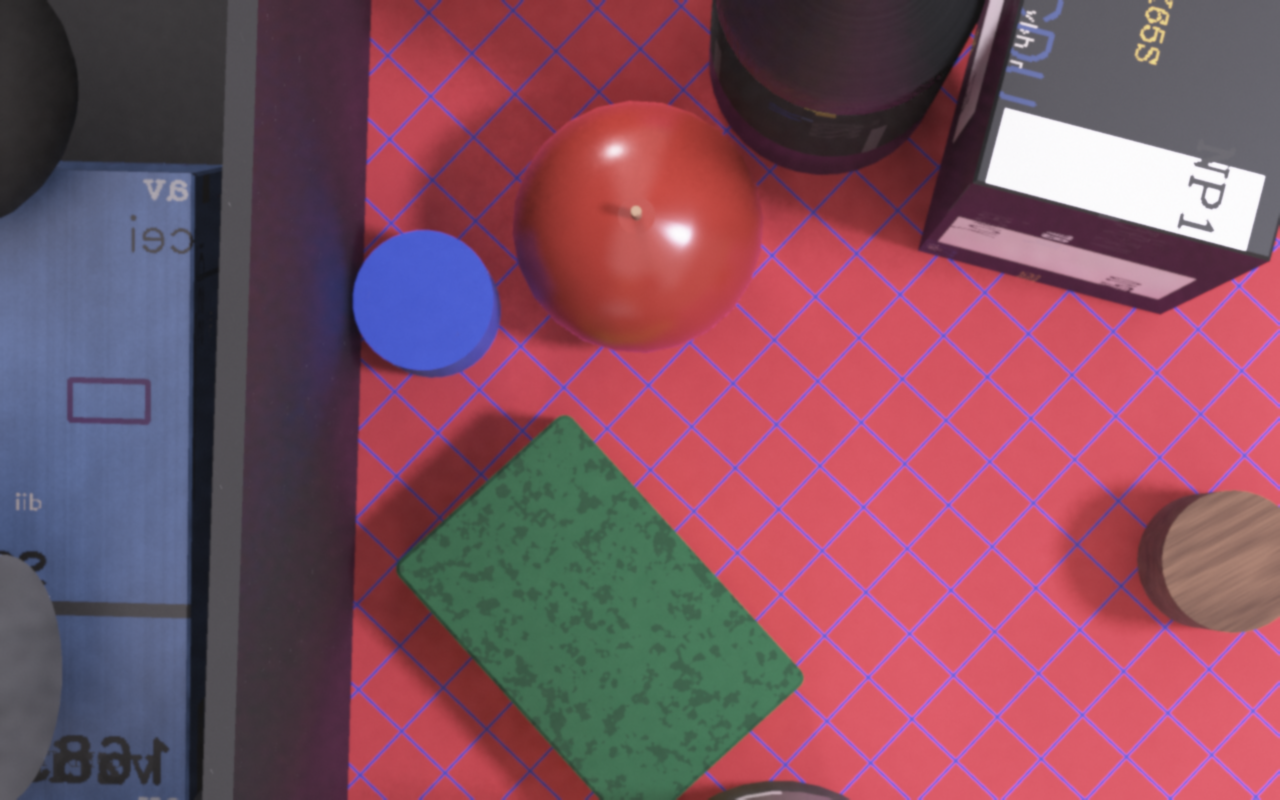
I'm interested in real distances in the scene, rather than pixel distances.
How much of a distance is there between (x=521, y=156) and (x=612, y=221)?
6.7cm

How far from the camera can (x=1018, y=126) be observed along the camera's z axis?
682mm

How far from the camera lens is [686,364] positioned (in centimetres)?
83.6

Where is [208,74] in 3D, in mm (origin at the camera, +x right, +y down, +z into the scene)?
(-112, -85, 838)

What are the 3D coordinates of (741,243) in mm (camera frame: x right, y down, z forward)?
(25, -38, 792)

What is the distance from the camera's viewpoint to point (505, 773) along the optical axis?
83.2 centimetres

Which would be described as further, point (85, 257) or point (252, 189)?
point (85, 257)

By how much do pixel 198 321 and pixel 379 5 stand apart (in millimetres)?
120

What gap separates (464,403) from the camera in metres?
0.84

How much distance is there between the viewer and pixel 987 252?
799 millimetres

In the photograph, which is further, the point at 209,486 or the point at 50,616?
the point at 209,486

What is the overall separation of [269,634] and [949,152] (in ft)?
0.78

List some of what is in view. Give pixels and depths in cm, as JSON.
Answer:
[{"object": "cylinder", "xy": [427, 304], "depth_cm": 80.2}]

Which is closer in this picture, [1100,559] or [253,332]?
[253,332]

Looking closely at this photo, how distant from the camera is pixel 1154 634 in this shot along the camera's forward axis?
832mm

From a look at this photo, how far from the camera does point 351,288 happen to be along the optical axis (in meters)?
0.81

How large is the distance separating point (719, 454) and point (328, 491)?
117 millimetres

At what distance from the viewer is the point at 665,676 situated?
0.80 m
